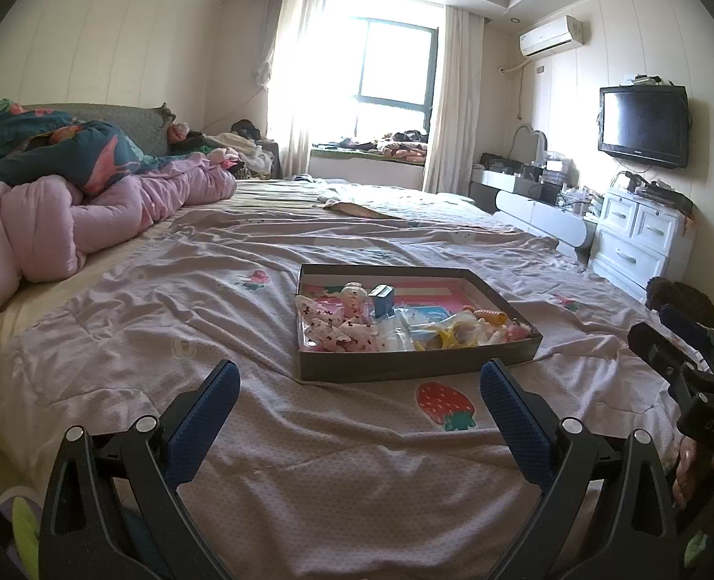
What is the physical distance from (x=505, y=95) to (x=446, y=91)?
0.762 metres

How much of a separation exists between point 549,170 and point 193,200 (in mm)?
2505

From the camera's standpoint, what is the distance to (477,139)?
8.829 feet

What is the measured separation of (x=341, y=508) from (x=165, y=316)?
0.326 m

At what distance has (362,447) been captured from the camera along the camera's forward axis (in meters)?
0.210

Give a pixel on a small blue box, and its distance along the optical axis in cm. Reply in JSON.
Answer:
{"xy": [382, 299], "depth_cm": 39.7}

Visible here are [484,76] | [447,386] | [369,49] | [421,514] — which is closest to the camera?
[421,514]

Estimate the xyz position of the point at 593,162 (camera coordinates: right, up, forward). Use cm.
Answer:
(174.9, 92.5, 149.2)

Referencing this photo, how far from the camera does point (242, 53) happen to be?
7.203 ft

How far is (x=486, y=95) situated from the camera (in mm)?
2473

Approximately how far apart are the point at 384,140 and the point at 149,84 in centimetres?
245.3

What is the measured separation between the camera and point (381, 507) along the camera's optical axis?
16.8cm

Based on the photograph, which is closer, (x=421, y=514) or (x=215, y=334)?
(x=421, y=514)

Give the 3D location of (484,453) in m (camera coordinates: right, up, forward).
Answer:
(0.106, -0.137, 0.203)

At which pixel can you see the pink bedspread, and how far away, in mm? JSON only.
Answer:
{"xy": [311, 456], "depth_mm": 198}

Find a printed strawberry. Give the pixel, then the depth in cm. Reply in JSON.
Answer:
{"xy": [444, 405], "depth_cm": 26.3}

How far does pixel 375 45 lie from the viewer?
2.643 meters

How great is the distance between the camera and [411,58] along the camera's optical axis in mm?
2740

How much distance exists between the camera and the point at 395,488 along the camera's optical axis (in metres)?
0.180

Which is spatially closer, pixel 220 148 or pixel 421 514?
pixel 421 514
